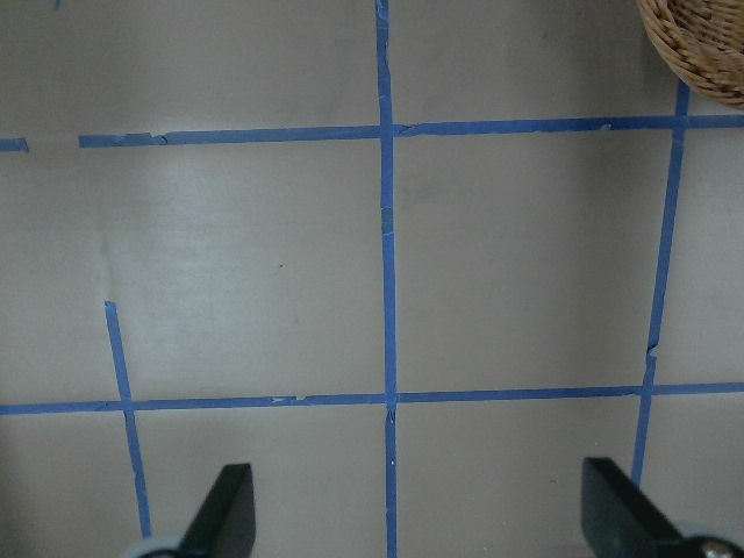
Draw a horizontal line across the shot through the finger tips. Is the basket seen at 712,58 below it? No.
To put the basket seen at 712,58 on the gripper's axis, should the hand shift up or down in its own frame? Up.
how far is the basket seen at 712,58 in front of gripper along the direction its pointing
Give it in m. About 0.250 m.
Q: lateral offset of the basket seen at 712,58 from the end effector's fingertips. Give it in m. Right by 0.230 m.
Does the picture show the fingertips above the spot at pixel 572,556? Yes.
